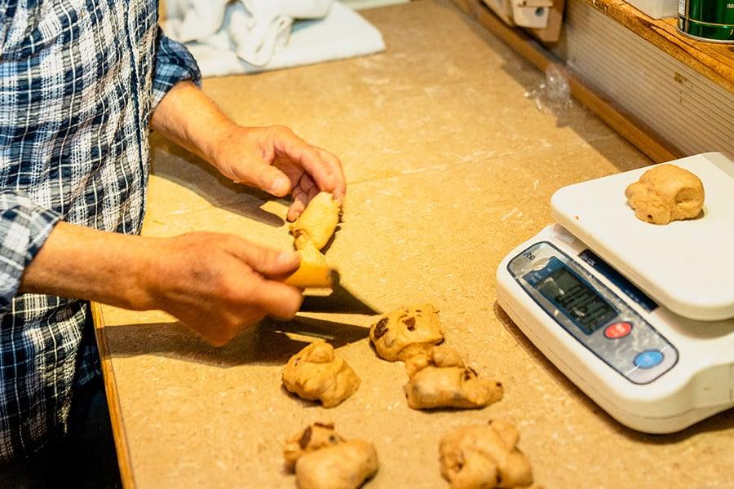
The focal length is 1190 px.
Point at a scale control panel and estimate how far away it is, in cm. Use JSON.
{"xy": [595, 310], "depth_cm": 86.3}
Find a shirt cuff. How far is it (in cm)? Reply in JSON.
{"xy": [172, 68], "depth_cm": 116.1}
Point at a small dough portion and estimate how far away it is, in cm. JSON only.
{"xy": [447, 382], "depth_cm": 84.9}
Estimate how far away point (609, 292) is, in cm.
86.6
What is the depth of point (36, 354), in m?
0.976
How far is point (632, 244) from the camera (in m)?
0.847
